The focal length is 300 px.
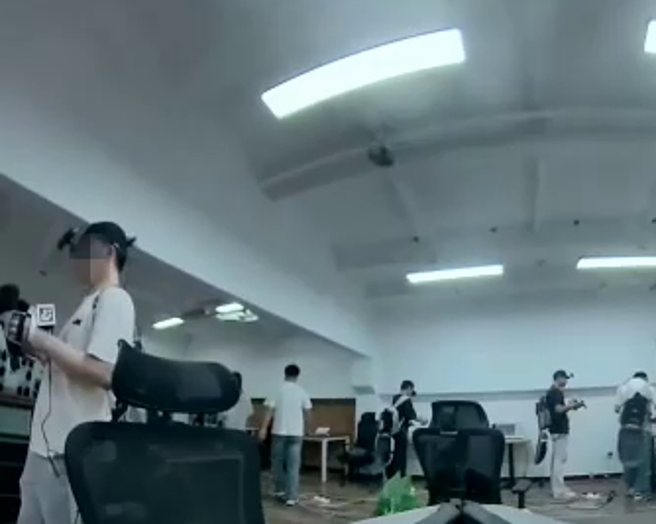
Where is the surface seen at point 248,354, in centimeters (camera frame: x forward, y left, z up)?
(602.4, 164.1, -173.1)

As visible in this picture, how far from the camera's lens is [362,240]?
432.3 centimetres

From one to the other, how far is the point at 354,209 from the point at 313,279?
106.0 centimetres

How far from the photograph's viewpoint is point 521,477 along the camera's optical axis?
2818 mm

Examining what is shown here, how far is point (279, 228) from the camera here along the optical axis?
12.416 ft

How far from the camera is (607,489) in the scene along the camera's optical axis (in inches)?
69.01

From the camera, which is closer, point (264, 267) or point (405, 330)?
point (264, 267)

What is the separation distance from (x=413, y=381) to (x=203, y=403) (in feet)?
14.403

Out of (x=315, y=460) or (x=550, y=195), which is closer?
(x=550, y=195)

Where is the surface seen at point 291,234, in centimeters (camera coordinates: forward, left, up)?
(394.2, 44.2, 33.6)

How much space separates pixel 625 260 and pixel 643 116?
1639 millimetres

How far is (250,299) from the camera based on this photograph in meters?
3.226

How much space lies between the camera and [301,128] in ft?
9.910

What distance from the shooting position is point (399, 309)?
5144 mm

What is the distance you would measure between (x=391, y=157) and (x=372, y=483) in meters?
4.251

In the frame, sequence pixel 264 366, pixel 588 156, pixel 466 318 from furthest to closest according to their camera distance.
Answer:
pixel 264 366, pixel 466 318, pixel 588 156

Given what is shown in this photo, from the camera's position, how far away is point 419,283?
470.6cm

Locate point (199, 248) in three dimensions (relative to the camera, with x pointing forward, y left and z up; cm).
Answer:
(286.3, 114.4, 15.3)

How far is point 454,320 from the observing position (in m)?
4.515

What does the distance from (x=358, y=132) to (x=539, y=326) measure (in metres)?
3.687

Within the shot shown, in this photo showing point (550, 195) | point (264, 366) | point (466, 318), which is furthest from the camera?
point (264, 366)

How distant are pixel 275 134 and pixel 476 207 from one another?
7.421 feet
